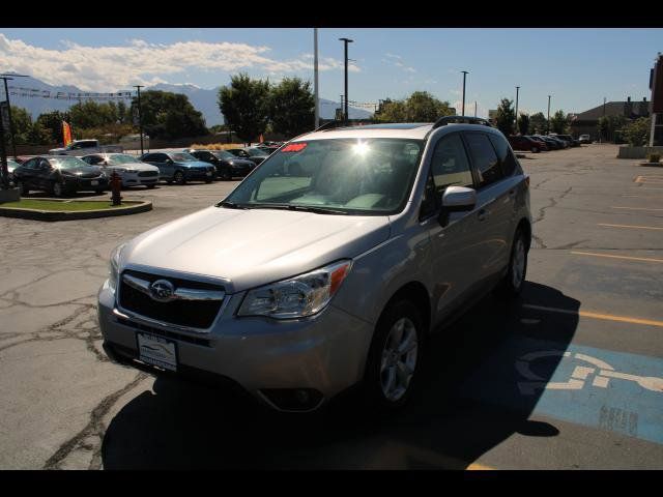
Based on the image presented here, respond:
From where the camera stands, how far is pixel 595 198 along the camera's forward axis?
15.3m

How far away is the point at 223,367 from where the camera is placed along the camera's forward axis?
278 cm

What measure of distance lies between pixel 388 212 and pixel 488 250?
1556 mm

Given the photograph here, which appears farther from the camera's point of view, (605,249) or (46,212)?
(46,212)

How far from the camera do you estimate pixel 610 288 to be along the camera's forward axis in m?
6.29

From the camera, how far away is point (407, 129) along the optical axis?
4363 millimetres

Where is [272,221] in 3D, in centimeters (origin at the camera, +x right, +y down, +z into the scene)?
(-38, -18, 357)

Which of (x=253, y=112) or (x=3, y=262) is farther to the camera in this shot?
(x=253, y=112)

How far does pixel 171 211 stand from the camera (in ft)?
44.8

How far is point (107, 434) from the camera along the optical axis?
3.31m

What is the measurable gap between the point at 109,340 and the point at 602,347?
3820mm

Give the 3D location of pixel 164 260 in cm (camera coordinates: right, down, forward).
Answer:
(-96, 7, 313)

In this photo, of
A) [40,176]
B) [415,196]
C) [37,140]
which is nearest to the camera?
[415,196]

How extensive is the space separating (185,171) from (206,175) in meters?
0.97

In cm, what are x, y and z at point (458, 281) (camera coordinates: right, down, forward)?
(95, 24, 409)

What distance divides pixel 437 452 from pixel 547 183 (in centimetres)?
1912

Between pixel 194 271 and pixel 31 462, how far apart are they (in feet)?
4.62

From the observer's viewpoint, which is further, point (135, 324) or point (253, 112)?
point (253, 112)

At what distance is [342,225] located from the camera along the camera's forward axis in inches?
132

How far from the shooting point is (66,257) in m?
8.27

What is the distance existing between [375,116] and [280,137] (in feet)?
43.7

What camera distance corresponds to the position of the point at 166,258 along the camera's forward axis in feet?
10.3

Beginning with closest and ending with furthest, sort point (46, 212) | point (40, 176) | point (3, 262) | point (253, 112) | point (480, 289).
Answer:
1. point (480, 289)
2. point (3, 262)
3. point (46, 212)
4. point (40, 176)
5. point (253, 112)
